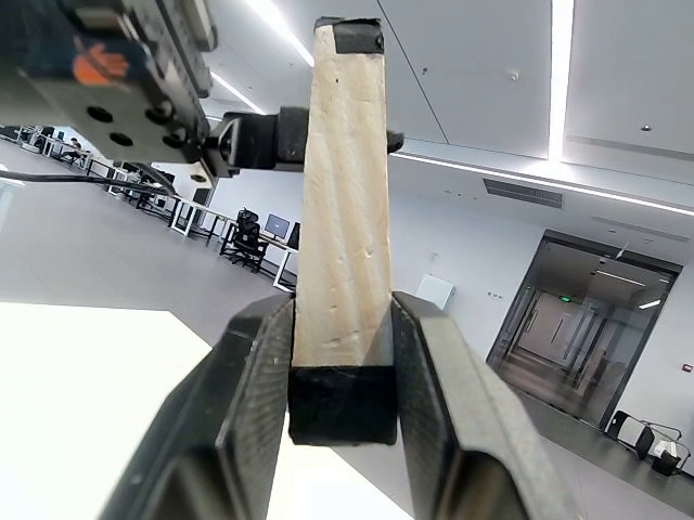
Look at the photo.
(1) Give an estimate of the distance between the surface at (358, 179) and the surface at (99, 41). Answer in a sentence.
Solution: A straight line from the surface at (358, 179) to the surface at (99, 41) would be 8.4 centimeters long.
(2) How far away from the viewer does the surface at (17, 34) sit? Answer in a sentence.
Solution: In camera coordinates, the surface at (17, 34) has a depth of 9.4 centimeters.
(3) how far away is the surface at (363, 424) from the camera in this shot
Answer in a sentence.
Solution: The picture puts the surface at (363, 424) at a depth of 8.6 centimeters.
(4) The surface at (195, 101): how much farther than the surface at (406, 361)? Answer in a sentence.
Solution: Taking the surface at (406, 361) as the reference, the surface at (195, 101) is farther away by 6.1 centimeters.
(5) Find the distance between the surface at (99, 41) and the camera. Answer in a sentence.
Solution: The camera is separated from the surface at (99, 41) by 9.4 centimeters.
